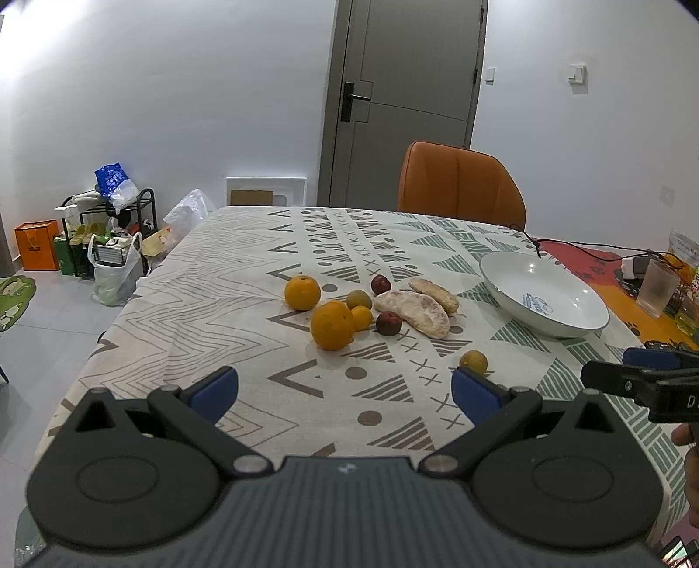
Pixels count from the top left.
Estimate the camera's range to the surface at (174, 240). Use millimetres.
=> 1573
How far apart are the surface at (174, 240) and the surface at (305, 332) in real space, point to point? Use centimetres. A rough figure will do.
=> 158
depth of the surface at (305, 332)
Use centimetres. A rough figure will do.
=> 31
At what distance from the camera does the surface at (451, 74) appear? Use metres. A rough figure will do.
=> 1.50
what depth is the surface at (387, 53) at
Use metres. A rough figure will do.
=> 1.42
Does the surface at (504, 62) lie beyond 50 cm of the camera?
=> yep
